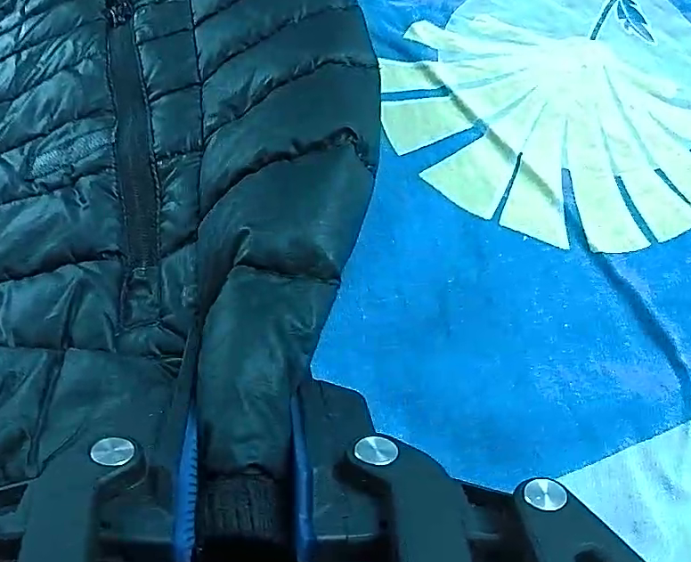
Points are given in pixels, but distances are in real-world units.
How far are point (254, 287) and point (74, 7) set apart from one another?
0.732 ft

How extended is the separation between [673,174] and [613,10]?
0.263 feet

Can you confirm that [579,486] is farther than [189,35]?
No

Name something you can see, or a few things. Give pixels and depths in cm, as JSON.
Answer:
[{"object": "bedspread", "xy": [647, 172], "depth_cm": 14.3}]

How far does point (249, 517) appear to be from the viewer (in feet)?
0.292

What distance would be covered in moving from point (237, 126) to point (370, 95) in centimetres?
3.9

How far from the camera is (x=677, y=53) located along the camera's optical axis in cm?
16.0

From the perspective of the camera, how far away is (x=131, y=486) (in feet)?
0.234

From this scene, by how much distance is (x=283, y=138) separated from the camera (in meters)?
0.137

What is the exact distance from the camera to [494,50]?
0.583ft

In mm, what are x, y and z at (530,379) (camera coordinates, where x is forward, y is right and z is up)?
(125, 44, -24)

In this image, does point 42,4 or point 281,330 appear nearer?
point 281,330

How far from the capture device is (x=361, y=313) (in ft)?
0.465

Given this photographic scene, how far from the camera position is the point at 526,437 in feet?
0.385

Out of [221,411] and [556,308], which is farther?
[556,308]

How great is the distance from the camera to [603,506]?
10.5cm

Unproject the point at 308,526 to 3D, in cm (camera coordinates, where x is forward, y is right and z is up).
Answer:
(7.0, -0.4, -3.4)

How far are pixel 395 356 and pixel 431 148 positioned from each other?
67mm
